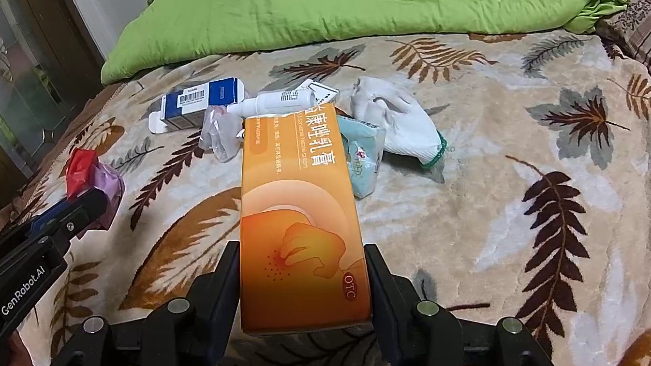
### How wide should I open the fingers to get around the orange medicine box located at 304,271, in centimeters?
4.5 cm

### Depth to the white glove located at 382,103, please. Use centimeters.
23.7 cm

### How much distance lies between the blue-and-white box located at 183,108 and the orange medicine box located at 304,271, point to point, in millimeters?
304 mm

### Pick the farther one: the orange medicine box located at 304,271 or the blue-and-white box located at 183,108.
the blue-and-white box

